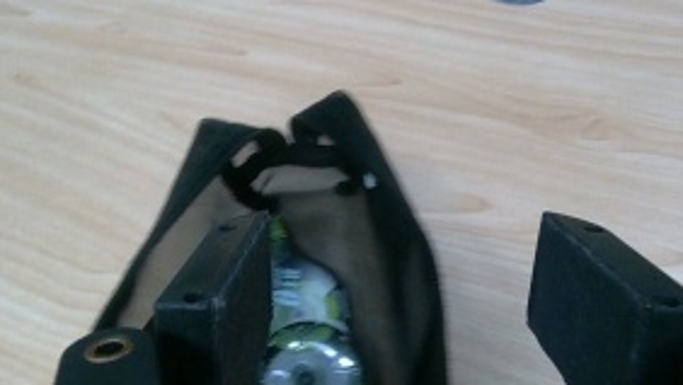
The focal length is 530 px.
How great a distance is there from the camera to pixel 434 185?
0.830 ft

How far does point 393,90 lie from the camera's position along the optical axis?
292mm

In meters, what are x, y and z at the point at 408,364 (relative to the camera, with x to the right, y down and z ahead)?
(0.026, 0.066, 0.198)

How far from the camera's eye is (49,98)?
329 millimetres

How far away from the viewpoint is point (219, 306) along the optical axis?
0.071 meters

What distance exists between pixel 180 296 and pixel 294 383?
0.132 metres

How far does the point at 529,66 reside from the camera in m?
0.287

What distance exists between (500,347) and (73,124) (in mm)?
265

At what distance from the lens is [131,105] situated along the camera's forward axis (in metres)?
0.314

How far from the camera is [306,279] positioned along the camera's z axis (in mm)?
216

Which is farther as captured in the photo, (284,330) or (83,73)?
(83,73)

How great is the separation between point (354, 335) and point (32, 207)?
0.631 ft

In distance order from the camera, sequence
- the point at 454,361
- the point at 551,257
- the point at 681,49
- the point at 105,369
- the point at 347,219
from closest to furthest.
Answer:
the point at 105,369 < the point at 551,257 < the point at 454,361 < the point at 347,219 < the point at 681,49

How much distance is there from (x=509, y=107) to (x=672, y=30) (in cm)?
10.4

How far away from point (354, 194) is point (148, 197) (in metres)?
0.112

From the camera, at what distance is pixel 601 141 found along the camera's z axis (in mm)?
253

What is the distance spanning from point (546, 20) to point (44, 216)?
295mm

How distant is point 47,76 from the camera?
0.341 meters

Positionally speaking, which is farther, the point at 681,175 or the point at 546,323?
the point at 681,175

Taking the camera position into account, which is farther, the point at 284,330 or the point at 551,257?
the point at 284,330

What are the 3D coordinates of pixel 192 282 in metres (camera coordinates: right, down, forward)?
(-0.022, 0.013, 0.077)

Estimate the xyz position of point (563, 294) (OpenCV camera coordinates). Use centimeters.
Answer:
(3.8, 1.8, 8.9)

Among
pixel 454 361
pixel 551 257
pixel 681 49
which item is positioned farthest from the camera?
pixel 681 49
